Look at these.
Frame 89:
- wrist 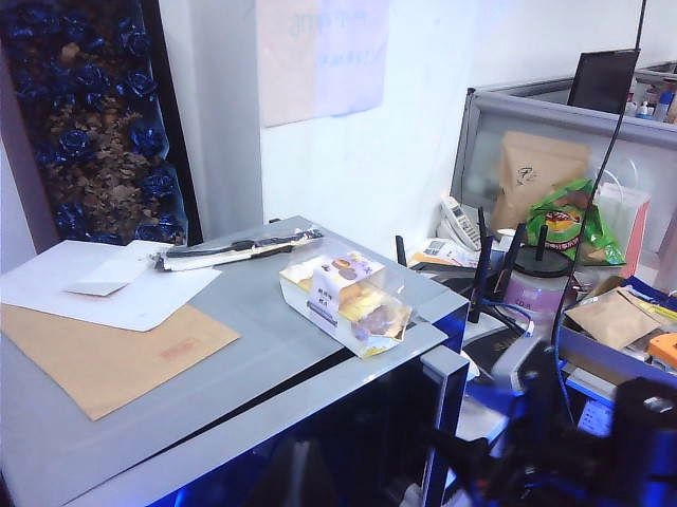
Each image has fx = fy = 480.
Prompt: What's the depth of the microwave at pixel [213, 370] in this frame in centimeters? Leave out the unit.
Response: 42.5

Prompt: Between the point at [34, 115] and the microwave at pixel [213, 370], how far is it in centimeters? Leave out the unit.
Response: 45.9

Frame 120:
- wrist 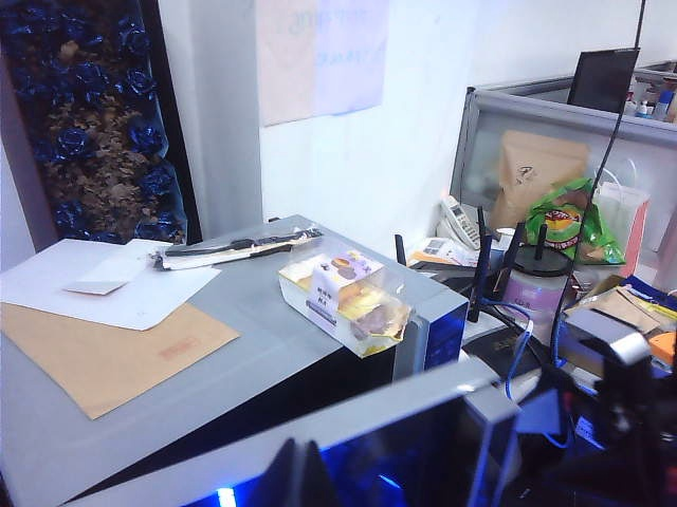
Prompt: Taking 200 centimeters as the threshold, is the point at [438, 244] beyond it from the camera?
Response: no

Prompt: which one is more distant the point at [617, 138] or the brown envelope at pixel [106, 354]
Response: point at [617, 138]

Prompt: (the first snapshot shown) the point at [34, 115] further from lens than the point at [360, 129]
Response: no

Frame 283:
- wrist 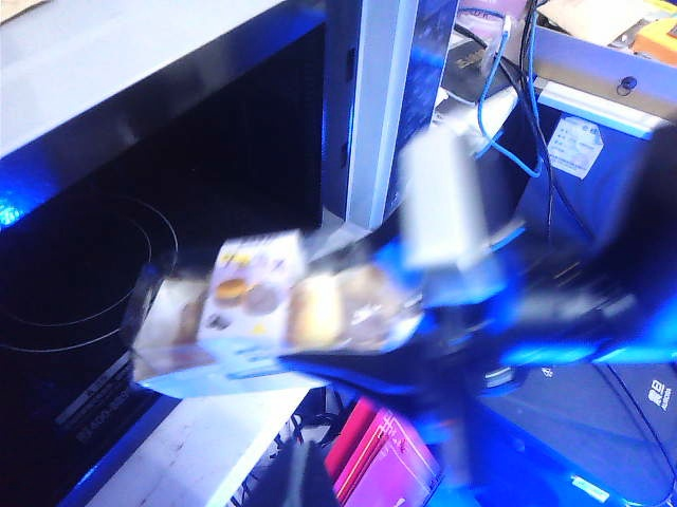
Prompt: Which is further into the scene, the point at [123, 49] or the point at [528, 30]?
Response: point at [528, 30]

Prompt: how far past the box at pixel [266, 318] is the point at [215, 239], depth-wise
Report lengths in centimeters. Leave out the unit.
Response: 19.8

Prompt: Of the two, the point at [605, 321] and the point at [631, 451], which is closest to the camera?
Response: point at [605, 321]

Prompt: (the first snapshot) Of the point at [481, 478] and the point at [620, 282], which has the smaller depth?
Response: point at [481, 478]

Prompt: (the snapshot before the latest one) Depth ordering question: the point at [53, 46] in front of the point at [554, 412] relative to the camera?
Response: no

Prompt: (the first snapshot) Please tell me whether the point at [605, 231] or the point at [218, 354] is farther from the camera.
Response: point at [605, 231]

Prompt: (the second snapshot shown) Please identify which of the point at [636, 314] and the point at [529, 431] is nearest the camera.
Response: point at [529, 431]

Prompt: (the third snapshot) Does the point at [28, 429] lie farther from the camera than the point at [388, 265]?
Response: yes

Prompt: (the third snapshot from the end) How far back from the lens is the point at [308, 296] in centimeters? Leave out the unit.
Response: 48.0

